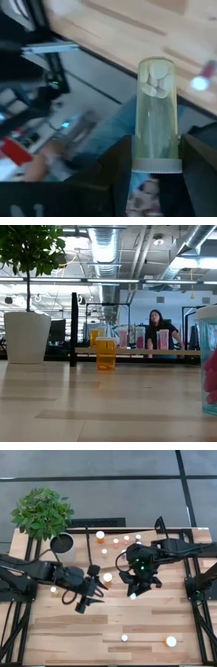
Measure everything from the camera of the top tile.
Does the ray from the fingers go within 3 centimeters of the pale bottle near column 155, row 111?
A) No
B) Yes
B)
